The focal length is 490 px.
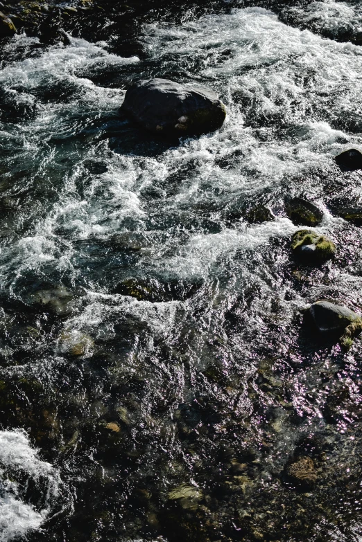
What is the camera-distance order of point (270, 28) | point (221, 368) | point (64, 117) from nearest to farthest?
point (221, 368) → point (64, 117) → point (270, 28)

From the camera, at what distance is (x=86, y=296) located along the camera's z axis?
24.1 feet

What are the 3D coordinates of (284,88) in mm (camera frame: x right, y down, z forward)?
(2654, -4687, 12641)

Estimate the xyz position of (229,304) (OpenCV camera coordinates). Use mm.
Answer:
(699, 483, 7164)

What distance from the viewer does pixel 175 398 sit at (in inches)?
236

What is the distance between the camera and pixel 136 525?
4875 millimetres

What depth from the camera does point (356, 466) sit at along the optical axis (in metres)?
5.22

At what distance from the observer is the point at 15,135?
1113 cm

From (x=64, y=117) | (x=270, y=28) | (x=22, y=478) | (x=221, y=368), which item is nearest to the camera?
(x=22, y=478)

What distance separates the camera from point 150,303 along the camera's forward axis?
23.7 ft

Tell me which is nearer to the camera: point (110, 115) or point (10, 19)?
point (110, 115)

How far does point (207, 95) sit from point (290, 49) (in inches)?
209

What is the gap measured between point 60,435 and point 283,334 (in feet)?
10.3

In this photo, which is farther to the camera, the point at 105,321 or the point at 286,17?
the point at 286,17

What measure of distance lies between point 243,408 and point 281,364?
846 millimetres

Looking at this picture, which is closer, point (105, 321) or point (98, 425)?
point (98, 425)

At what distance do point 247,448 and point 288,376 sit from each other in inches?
45.2

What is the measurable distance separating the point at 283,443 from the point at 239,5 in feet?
58.6

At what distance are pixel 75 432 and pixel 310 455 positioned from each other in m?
2.64

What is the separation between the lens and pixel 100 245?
828 centimetres

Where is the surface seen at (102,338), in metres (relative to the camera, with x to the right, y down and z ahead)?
(-1.07, 0.93, 6.73)

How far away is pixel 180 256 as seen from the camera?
8.02 meters

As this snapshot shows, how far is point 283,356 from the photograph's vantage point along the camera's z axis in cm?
642
